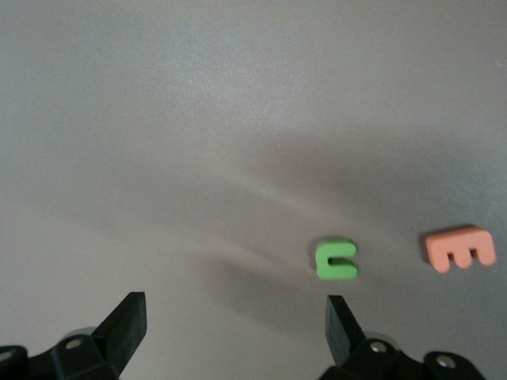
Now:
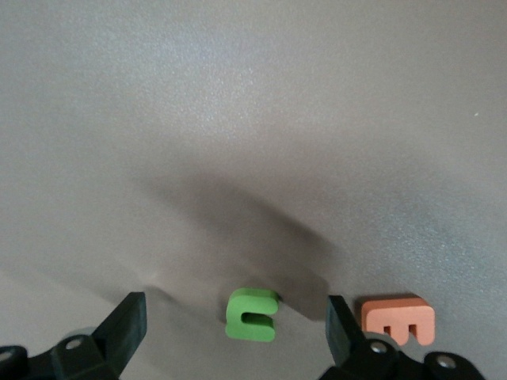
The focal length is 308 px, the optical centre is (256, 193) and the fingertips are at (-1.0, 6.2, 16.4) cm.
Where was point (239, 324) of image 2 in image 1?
[327, 267]
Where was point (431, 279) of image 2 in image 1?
[484, 210]
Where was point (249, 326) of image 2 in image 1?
[335, 268]
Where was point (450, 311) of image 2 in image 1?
[506, 233]
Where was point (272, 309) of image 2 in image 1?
[352, 252]
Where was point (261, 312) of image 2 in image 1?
[343, 256]
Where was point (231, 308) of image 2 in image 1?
[319, 256]
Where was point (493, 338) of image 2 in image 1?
out of view
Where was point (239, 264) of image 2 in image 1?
[318, 221]
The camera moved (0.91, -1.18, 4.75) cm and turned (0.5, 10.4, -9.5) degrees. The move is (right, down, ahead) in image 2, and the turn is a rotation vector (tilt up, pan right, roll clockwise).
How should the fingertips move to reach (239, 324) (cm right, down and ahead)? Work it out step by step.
In image 1: (327, 267)
Lens distortion: small
Corrected for the turn = (327, 267) rotated by (-0.5, -10.4, 9.5) degrees = (257, 274)
Parallax in y = 274 − 324 = -50 px
Pixels from centre = 274 − 193 = 81 px
Depth = (focal length × move down − pixels from centre × move ahead) / parallax = (308 × (-1.18) − 81 × 4.75) / (-50) = (-363.44 − 384.75) / (-50) = -748.19 / (-50) = 15.0 cm
Right of the camera = (x − centre x) × depth / focal length = (239 − 256) × 15.0 / 308 = -0.8 cm
Down from the camera = (y − centre y) × depth / focal length = (324 − 193) × 15.0 / 308 = 6.4 cm
From the fingertips = (right, down, depth) − fingertips = (-0.8, 6.4, 15.0) − (-1.0, 6.2, 16.4) = (0.2, 0.2, -1.4) cm
Would the fingertips close on that exact spot? yes
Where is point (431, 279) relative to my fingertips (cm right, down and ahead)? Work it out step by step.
In image 1: (484, 210)
Lens distortion: small
Corrected for the turn = (484, 210) rotated by (-0.5, -10.4, 9.5) degrees = (402, 240)
Parallax in y = 240 − 279 = -39 px
Pixels from centre = 240 − 193 = 47 px
Depth = (focal length × move down − pixels from centre × move ahead) / parallax = (308 × (-1.18) − 47 × 4.75) / (-39) = (-363.44 − 223.25) / (-39) = -586.69 / (-39) = 15.0 cm
Right of the camera = (x − centre x) × depth / focal length = (431 − 256) × 15.0 / 308 = 8.5 cm
Down from the camera = (y − centre y) × depth / focal length = (279 − 193) × 15.0 / 308 = 4.2 cm
From the fingertips = (right, down, depth) − fingertips = (8.5, 4.2, 15.0) − (-1.0, 6.2, 16.4) = (9.5, -2.0, -1.4) cm
Would the fingertips close on that exact spot? no
